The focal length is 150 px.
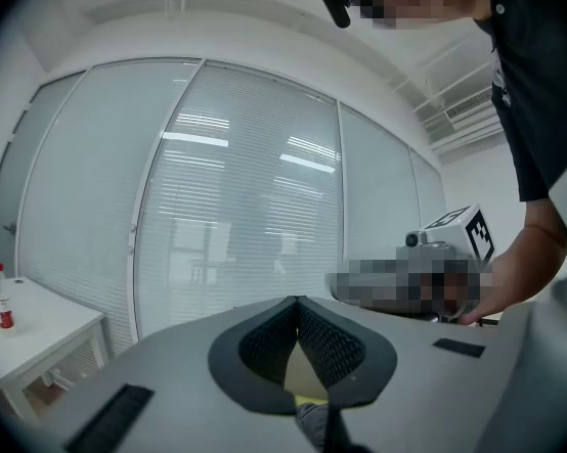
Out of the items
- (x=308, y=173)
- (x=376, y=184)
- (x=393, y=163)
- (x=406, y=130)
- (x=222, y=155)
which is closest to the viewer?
(x=222, y=155)

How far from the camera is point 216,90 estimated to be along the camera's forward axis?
724 millimetres

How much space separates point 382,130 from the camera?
1187 millimetres

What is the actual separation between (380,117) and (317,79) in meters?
0.751

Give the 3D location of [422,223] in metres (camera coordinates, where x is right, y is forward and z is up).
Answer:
(1.428, 1.250, 0.020)

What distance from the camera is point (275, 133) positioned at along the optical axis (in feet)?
2.701

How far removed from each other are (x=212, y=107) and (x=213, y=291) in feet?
3.195

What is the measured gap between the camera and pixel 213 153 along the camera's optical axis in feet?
2.304

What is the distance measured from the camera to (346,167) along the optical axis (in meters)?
0.962

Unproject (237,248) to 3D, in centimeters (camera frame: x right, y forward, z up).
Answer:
(-21.2, 70.8, -10.5)

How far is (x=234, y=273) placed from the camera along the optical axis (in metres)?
0.691

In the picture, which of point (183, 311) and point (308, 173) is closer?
point (183, 311)

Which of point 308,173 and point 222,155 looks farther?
point 308,173

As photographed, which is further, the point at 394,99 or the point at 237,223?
the point at 394,99

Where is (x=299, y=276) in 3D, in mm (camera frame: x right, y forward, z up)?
(81, 790, -265)

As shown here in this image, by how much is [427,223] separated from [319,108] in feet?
5.247

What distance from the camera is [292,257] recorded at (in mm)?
789

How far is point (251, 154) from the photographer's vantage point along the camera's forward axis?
0.766 m

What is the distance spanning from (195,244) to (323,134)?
1019mm

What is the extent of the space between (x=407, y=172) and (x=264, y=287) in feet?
5.563

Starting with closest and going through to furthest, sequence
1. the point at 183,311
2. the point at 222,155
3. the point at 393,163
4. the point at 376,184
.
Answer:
1. the point at 183,311
2. the point at 222,155
3. the point at 376,184
4. the point at 393,163

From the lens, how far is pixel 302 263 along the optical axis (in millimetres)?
803

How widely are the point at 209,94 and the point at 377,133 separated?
1.395 m
